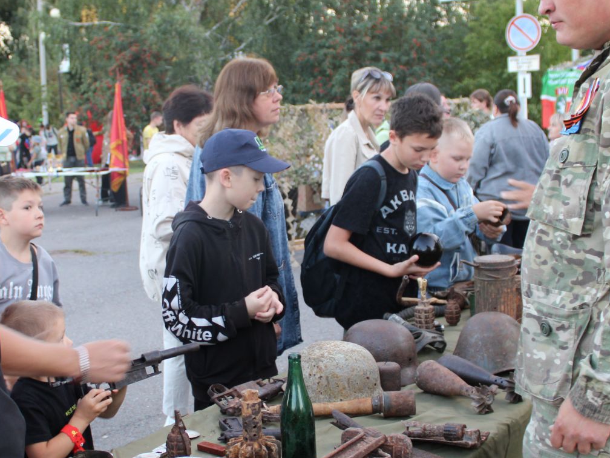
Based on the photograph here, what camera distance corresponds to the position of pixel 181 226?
10.2 feet

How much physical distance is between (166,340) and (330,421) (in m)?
1.43

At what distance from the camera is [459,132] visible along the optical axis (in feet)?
14.5

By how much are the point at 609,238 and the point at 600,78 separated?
427 mm

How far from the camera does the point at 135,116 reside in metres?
20.7

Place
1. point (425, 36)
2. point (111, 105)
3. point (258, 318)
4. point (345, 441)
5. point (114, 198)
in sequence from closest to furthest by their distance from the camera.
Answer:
point (345, 441) → point (258, 318) → point (114, 198) → point (111, 105) → point (425, 36)

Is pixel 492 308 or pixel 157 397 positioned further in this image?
pixel 157 397

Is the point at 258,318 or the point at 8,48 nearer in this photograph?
the point at 258,318

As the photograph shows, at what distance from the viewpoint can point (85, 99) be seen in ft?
71.9

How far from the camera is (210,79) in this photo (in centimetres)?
2118

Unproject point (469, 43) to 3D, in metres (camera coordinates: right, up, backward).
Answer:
(4.87, 5.47, -24.79)

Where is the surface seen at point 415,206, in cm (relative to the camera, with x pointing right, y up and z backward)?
(54, 11, -404)

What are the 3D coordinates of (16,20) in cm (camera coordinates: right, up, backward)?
(-1347, 966, -3767)

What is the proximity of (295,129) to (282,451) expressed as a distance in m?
9.27

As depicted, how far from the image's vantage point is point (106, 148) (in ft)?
61.0

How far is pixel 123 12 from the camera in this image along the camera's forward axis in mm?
22488

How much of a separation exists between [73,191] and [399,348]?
17484 mm

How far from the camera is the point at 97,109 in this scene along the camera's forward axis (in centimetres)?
2094

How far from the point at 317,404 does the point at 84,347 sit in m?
0.97

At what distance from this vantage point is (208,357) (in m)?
3.15

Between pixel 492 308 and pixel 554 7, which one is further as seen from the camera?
pixel 492 308

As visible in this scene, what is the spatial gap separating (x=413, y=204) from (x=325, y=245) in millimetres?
493

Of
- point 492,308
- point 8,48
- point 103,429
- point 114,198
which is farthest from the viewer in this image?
point 8,48
